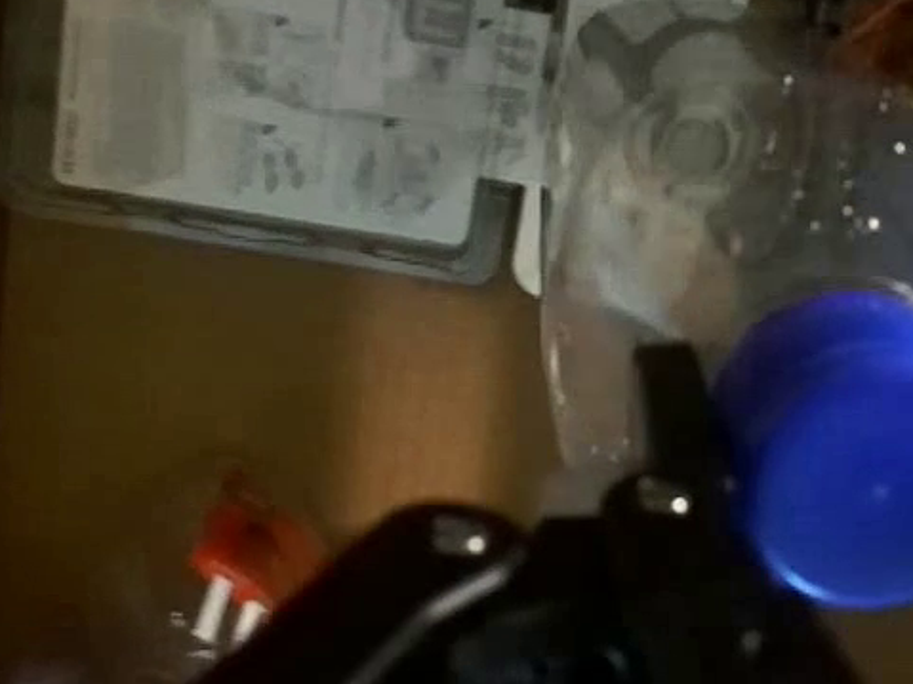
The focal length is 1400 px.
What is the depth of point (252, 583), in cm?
31.3
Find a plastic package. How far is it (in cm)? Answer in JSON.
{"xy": [183, 132], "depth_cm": 33.7}
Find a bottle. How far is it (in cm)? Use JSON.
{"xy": [784, 208], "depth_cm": 18.0}
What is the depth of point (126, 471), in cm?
37.9
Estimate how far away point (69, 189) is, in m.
0.337
